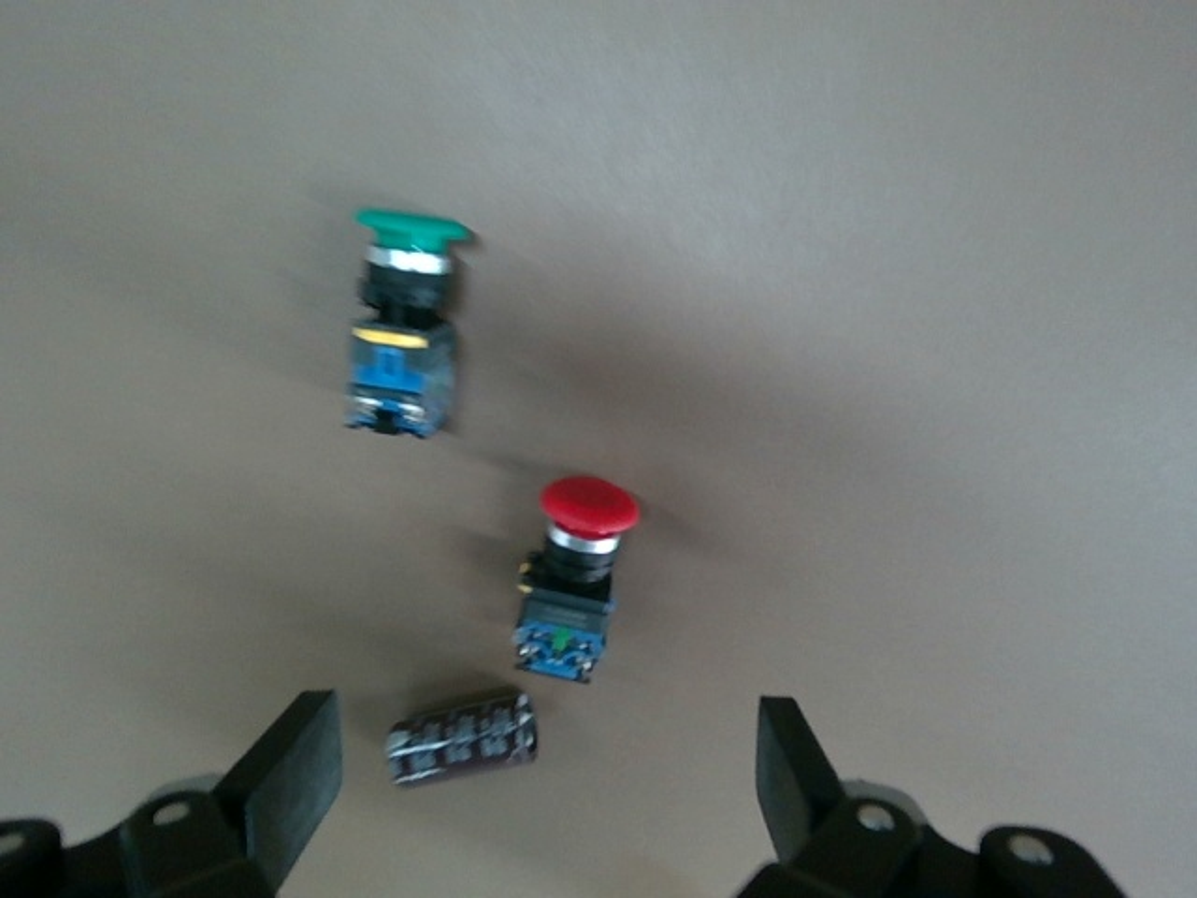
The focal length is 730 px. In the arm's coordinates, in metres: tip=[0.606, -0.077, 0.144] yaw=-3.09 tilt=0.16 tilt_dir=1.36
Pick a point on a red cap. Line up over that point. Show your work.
Red cap: pixel (588, 506)
Going straight down, the gripper lands at: (583, 530)
Offset right in the image ≈ 0.001 m
Offset up in the image ≈ 0.007 m
Image right, in the arm's axes = (cos(yaw), sin(yaw)) = (cos(-3.09), sin(-3.09)) = (-0.999, -0.052)
Image up, in the arm's axes = (-sin(yaw), cos(yaw)) = (0.052, -0.999)
Move = offset right · image right + offset up · image up = 0.001 · (-0.999, -0.052) + 0.007 · (0.052, -0.999) = (-0.001, -0.007) m
New position = tip + move = (0.606, -0.077) + (-0.001, -0.007) = (0.605, -0.084) m
Length of the move = √((-0.001)² + (-0.007)²) = 0.007 m
Lined up to begin with (within 0.02 m)? 0.007 < 0.02, so yes
